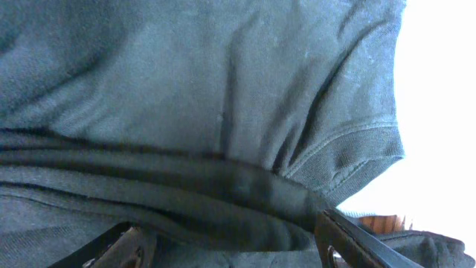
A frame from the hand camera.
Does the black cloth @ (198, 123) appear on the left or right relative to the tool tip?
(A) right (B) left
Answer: B
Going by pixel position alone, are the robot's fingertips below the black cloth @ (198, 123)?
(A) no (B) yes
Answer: B
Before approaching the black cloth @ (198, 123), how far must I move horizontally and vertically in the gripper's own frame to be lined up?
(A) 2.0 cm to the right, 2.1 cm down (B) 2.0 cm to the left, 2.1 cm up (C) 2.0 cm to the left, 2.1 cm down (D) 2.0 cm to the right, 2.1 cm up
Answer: B
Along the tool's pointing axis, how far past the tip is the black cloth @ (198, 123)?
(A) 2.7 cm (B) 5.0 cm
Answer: B
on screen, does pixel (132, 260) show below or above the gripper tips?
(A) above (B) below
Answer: B
